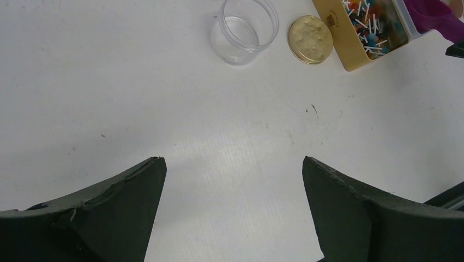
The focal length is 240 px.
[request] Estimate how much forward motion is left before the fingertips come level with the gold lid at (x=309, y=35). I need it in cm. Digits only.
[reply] 30.1
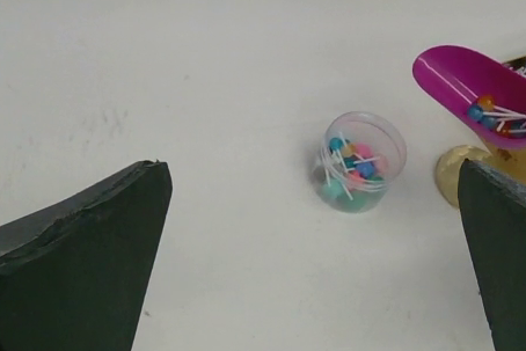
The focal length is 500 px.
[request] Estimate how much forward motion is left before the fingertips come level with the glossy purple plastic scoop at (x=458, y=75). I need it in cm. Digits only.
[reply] 21.2
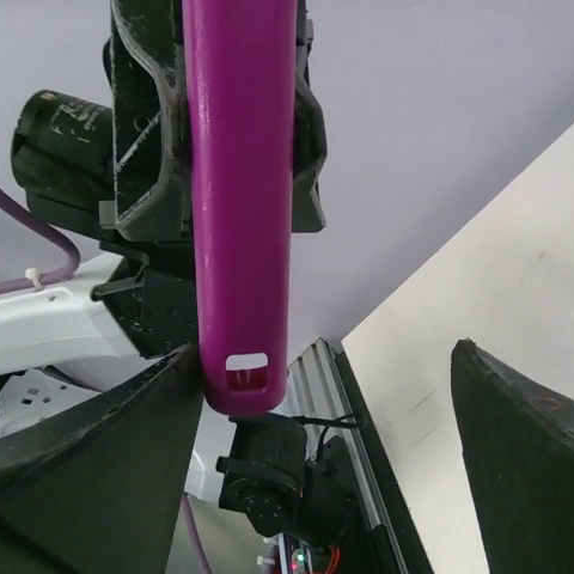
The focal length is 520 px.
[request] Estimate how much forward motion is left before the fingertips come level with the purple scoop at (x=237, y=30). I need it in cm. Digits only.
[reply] 2.8
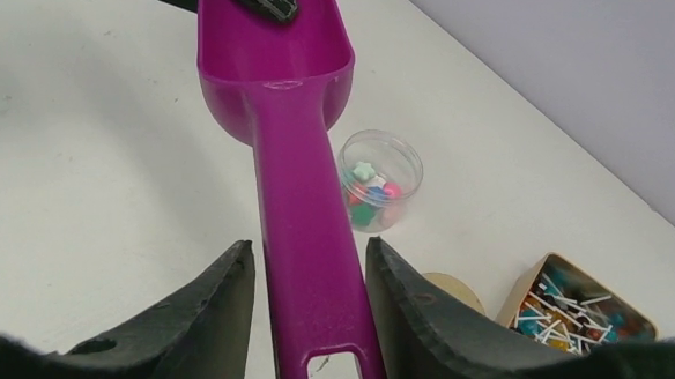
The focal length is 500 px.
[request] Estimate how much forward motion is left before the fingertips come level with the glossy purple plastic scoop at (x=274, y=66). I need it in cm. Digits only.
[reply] 10.2
